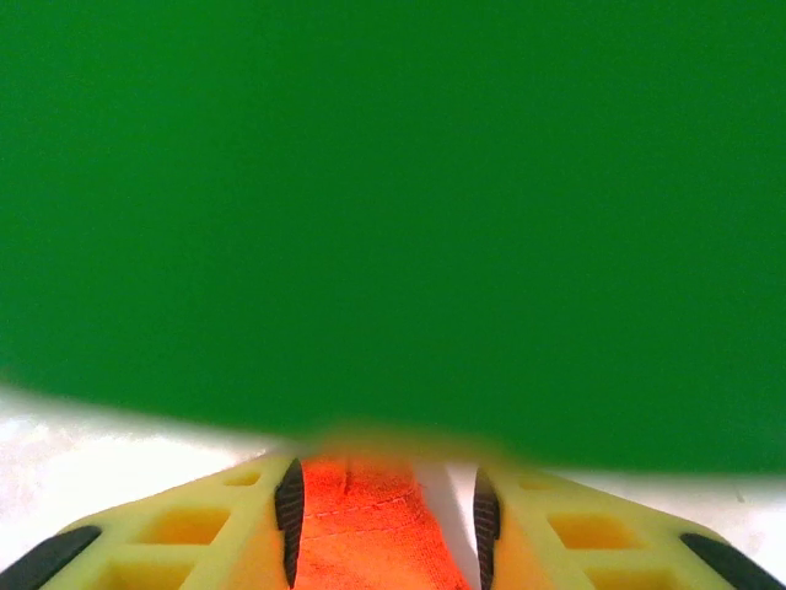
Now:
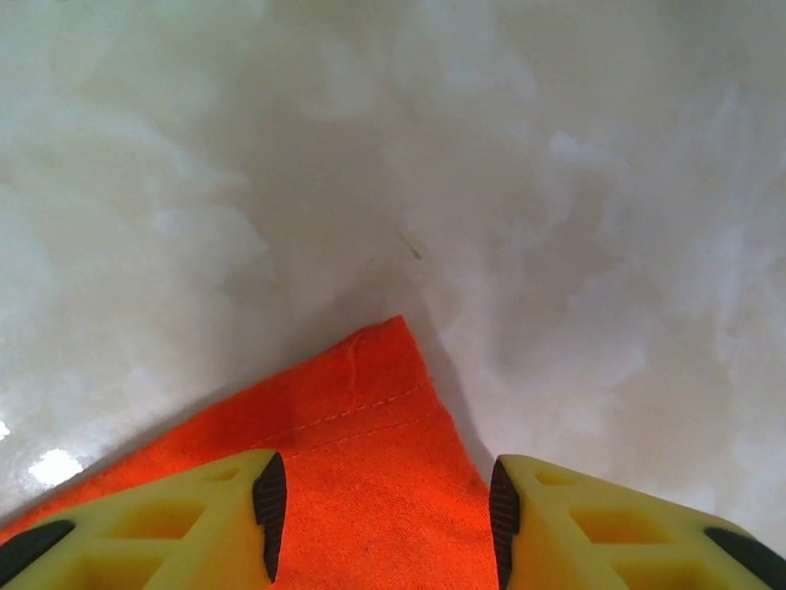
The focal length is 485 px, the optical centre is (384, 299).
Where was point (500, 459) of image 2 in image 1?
on the gripper
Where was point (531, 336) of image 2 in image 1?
out of view
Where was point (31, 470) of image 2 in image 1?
out of view
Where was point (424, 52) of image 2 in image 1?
out of view
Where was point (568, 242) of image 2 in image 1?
out of view
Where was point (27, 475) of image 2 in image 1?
out of view
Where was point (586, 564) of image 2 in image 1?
on the gripper
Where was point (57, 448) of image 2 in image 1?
out of view
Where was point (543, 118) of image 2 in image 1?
out of view
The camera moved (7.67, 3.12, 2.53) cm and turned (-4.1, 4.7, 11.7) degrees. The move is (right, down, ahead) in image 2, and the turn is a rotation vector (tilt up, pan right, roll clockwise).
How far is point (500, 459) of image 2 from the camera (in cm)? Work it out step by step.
In image 1: it moves with the camera, so can't triangulate
Depth by eye: about 9.0 cm
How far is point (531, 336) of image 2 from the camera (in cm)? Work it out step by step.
In image 1: out of view, so can't triangulate
Depth by eye: about 10.9 cm
